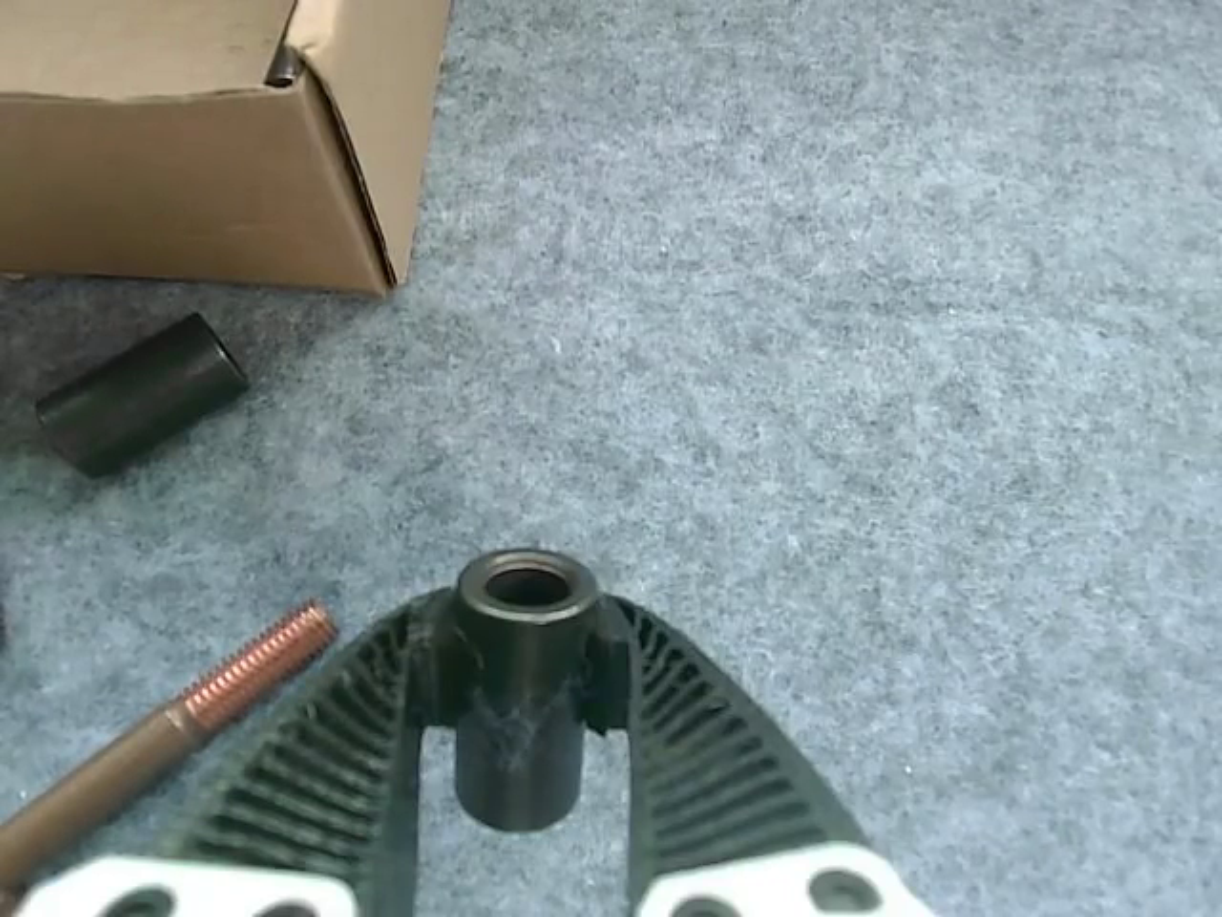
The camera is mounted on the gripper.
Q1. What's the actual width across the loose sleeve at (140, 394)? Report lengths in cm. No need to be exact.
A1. Around 2 cm across.

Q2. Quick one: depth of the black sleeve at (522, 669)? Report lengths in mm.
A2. Maybe 106 mm.

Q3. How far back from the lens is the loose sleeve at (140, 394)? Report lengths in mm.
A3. 162 mm or so.

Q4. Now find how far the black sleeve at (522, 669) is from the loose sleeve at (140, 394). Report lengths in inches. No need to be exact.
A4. Approximately 4 in.

